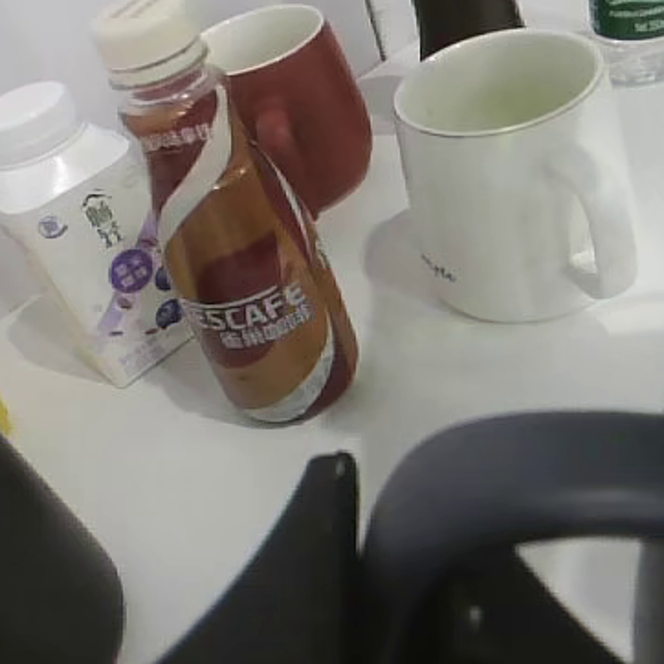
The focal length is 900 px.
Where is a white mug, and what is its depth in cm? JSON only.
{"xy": [518, 173], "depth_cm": 32.1}
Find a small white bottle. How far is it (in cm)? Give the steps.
Location: (79, 241)
Opposite edges: (5, 94), (177, 350)
Span in the image = √((177 − 5)² + (350 − 94)²) = 308 px
Physical span ≈ 12.9 cm
Depth = focal length × physical span ÷ span in the image = 900 × 12.9 ÷ 308 = 37.7 cm
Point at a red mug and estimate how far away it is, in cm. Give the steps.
Location: (296, 99)
Opposite edges: (249, 11), (354, 189)
Span in the image = √((354 − 249)² + (189 − 11)²) = 207 px
Physical span ≈ 11.0 cm
Depth = focal length × physical span ÷ span in the image = 900 × 11.0 ÷ 207 = 47.8 cm
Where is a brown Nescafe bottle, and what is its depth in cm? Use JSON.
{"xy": [233, 248], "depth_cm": 30.6}
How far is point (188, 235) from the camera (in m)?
0.306
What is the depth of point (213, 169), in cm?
29.5
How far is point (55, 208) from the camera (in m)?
0.354
